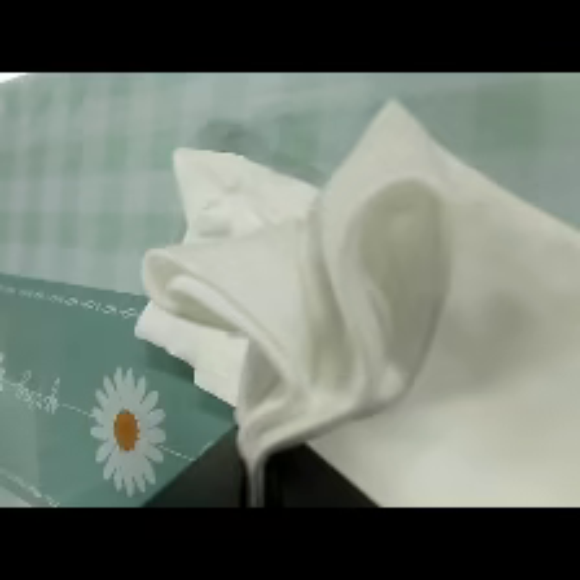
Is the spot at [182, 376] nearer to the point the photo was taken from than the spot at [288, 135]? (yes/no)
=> No
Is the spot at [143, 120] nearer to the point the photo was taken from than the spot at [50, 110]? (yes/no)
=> Yes
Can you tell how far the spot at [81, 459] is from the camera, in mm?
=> 642 mm
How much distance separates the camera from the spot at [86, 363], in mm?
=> 637 mm
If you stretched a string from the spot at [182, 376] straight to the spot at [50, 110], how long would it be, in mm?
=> 370 mm
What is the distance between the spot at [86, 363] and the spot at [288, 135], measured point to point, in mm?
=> 334 mm
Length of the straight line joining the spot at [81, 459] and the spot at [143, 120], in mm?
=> 359 mm
